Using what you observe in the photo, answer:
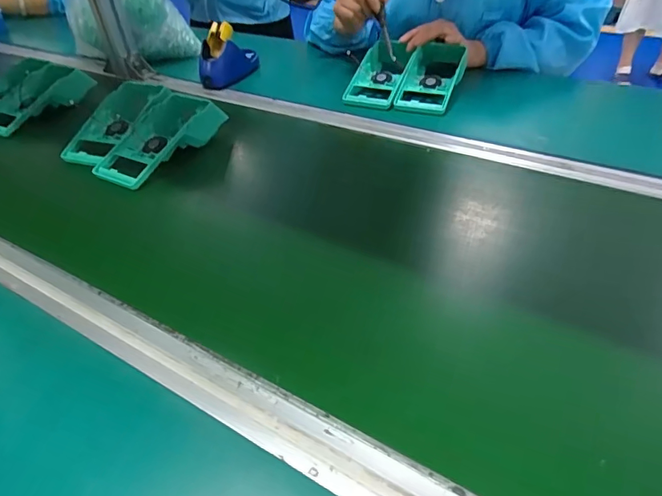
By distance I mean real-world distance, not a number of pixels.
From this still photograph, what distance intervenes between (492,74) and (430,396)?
2.049 ft

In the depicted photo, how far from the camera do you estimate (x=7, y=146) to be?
27.56 inches

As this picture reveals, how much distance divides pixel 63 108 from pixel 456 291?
2.599 feet

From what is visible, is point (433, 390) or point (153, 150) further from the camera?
point (433, 390)

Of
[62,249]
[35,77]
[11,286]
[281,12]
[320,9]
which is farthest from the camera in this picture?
[281,12]

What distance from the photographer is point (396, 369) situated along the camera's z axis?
0.863 m

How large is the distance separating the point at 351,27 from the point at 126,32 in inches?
16.55

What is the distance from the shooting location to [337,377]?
821 millimetres

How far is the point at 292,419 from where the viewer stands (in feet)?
1.032

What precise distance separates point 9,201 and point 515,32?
89.6 centimetres

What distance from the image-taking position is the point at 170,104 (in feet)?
2.123

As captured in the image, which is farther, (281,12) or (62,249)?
(281,12)

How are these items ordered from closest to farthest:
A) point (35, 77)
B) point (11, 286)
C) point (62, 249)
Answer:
1. point (11, 286)
2. point (62, 249)
3. point (35, 77)

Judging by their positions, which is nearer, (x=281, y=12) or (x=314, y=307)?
(x=314, y=307)

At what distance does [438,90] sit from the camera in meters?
0.711

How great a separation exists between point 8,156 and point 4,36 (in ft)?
2.413

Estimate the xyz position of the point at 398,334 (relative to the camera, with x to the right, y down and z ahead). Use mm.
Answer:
(130, 168, 873)

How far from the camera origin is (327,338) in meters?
0.821

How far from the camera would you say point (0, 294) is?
42.2 centimetres

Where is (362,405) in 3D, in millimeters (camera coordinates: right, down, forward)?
(57, 289, 827)

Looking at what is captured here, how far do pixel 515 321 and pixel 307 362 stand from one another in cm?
43.4

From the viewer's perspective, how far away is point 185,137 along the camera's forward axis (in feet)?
1.990

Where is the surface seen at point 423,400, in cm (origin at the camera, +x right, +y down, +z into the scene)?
(18.0, 29.6, 87.4)
